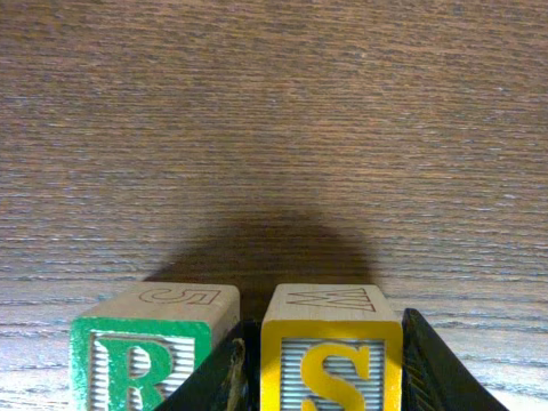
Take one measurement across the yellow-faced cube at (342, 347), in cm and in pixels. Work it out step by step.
Actual size ≈ 2.9 cm
Opposite edges: (262, 347), (401, 347)
Apparent size = 401 - 262 = 139 px
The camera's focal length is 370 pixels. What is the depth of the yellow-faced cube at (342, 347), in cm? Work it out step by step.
Distance from the camera = focal length × actual size / apparent size = 370 × 2.9 / 139 = 7.7 cm
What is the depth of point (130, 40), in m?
0.11
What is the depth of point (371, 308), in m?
0.09
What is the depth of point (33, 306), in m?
0.11
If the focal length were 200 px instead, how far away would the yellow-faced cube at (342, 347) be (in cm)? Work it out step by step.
Distance from the camera = focal length × actual size / apparent size = 200 × 2.9 / 139 = 4.2 cm
